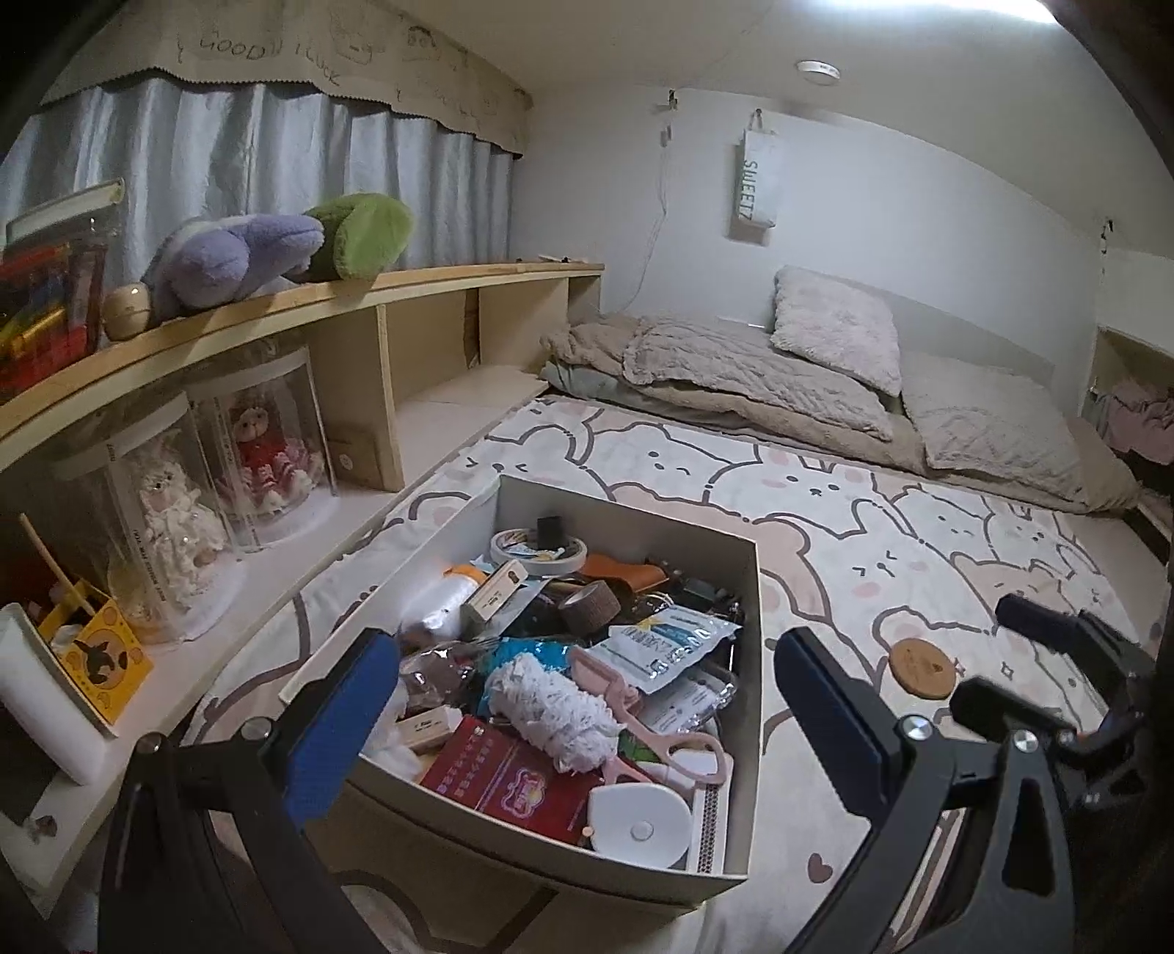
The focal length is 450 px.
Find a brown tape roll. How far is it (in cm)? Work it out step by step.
Position in the image: (593, 607)
Edge pixels: (565, 623), (614, 593)
Apparent size = sqrt((614 - 565)^2 + (623 - 593)^2) = 57 px
Real size ≈ 4.2 cm
Depth = focal length * real size / apparent size = 450 * 4.2 / 57 = 33.2 cm
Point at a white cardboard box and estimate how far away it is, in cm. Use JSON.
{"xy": [629, 534], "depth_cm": 43.0}
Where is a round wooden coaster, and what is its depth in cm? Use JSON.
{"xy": [923, 671], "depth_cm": 37.3}
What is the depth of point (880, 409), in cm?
92.2
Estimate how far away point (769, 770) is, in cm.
29.9
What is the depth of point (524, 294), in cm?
105.4
